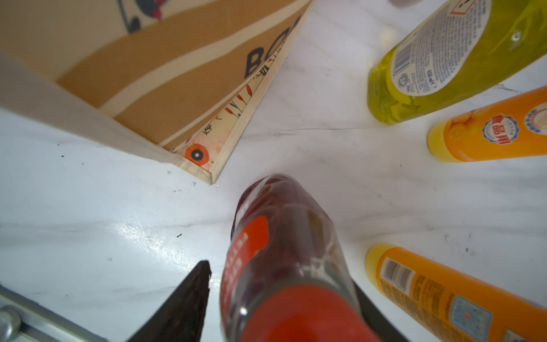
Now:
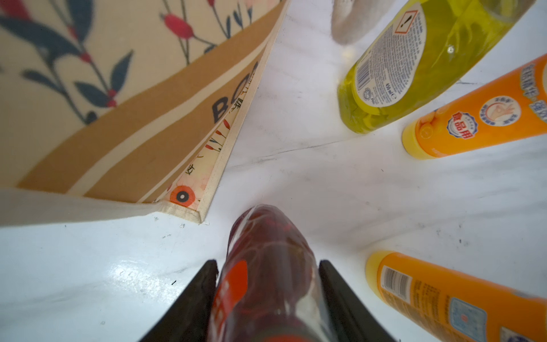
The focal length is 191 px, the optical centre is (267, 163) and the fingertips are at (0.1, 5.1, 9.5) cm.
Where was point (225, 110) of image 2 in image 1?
[257, 67]
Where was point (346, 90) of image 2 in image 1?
[379, 75]
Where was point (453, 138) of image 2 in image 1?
[486, 143]
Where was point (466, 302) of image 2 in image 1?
[472, 302]
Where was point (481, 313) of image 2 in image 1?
[486, 314]
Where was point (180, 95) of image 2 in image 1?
[223, 28]
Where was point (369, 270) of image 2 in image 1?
[369, 260]
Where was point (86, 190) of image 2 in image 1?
[117, 112]
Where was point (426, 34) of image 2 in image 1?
[489, 17]
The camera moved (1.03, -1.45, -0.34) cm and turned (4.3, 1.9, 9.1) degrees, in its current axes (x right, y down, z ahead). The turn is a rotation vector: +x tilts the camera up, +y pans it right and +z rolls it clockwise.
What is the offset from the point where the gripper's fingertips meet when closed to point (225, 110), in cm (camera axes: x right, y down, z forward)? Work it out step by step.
Match in image 1: (257, 67)
Lens distortion: small, but non-square pixels can throw off triangulation
Estimated depth ~ 13.9 cm
Right of the camera ~ -3.0 cm
Down from the camera ~ -3.6 cm
Offset = (right, down, depth) - fingertips = (-3.0, -3.6, 13.9) - (0.1, 5.1, 9.5) = (-3.1, -8.7, 4.4) cm
Between the fingers? no
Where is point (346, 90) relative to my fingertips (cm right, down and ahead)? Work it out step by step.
Match in image 1: (379, 75)
Lens distortion: small
Corrected for the turn = (379, 75) rotated by (-4.3, -1.9, -9.1) degrees = (354, 78)
Shift in y = 78 - 90 = -12 px
Pixels from centre = 78 - 163 = -85 px
Depth = (focal length * move down - pixels from centre * move ahead) / shift = (191 * (-1.45) - (-85) * (-0.34)) / (-12) = (-276.95 - 28.9) / (-12) = -305.85 / (-12) = 25.5 cm
Right of the camera ~ 10.6 cm
Down from the camera ~ -9.1 cm
Offset = (right, down, depth) - fingertips = (10.6, -9.1, 25.5) - (0.1, 5.1, 9.5) = (10.5, -14.2, 16.0) cm
Between the fingers? no
